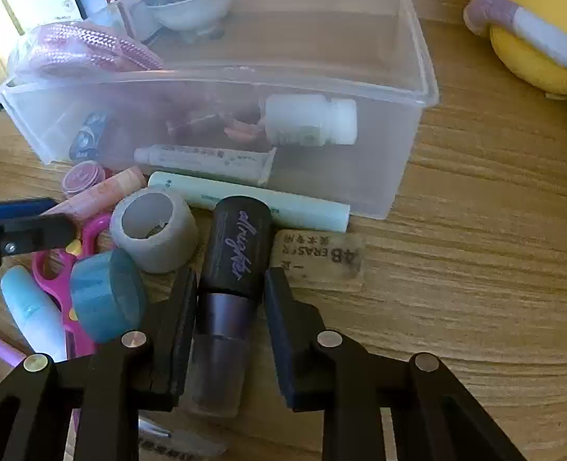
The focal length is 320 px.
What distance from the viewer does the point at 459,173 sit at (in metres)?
0.168

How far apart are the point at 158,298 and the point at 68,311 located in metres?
0.043

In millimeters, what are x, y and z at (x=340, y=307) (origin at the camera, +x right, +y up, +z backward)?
(25, -32, -133)

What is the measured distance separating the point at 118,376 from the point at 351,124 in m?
0.107

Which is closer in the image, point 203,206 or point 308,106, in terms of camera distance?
point 308,106

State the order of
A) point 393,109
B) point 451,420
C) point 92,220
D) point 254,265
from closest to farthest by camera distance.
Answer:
point 451,420
point 393,109
point 254,265
point 92,220

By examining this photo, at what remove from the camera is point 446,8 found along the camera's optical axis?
27.8 cm

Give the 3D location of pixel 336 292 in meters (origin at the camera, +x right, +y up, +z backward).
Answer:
(0.023, -0.027, -0.137)

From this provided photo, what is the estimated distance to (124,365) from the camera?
0.212ft

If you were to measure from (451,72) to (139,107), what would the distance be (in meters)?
0.251

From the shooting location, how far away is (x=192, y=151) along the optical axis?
0.501ft

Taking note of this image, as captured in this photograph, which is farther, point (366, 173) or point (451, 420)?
point (366, 173)

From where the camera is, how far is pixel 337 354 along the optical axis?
0.253 feet

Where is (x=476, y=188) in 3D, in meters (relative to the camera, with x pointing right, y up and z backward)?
(0.112, 0.021, -0.161)

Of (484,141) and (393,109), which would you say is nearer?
(393,109)

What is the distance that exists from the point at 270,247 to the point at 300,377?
70mm

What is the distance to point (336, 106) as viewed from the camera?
0.351 ft

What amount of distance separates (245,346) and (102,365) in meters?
0.059

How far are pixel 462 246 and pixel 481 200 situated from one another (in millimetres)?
35

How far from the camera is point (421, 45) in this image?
0.369ft

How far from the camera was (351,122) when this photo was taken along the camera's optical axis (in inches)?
4.39

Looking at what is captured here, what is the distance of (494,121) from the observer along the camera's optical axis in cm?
19.3

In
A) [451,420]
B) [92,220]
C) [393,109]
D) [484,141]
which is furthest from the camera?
[484,141]
